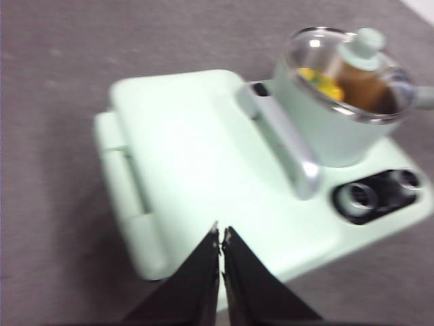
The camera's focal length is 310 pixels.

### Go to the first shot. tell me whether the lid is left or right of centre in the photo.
right

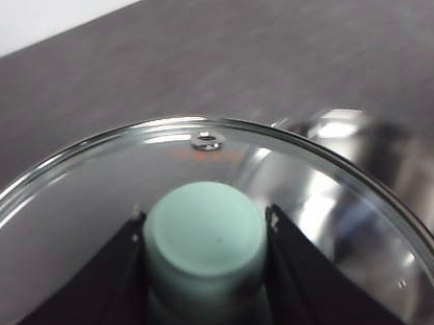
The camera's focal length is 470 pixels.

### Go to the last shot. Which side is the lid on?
left

